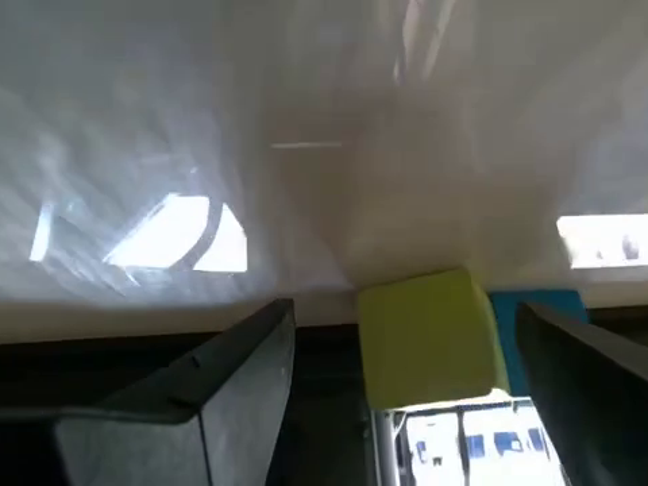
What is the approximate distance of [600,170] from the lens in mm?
73

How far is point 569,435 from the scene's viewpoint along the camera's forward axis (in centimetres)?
8.0

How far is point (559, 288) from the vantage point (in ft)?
0.425

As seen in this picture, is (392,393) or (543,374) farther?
(392,393)

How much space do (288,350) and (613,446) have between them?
0.062m

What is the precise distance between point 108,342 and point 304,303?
0.228 ft

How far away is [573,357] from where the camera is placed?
7.7 cm

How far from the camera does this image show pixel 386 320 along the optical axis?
0.117 m

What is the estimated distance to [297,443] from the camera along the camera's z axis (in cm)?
14.1

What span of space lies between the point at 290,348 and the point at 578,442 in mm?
59

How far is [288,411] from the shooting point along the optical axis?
0.471ft

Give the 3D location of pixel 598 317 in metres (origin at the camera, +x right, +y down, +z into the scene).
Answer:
(0.103, 0.028, 0.156)

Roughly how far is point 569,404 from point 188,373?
2.70 inches

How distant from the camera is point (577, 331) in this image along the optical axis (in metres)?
0.078

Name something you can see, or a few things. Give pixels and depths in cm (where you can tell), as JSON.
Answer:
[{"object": "light blue block", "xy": [510, 330]}, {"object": "yellow-green block", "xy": [431, 339], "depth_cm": 11.1}]

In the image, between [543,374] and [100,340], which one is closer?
[543,374]

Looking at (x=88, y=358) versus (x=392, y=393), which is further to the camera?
(x=88, y=358)

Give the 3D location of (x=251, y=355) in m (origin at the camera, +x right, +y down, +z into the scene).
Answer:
(-0.012, 0.019, 0.075)
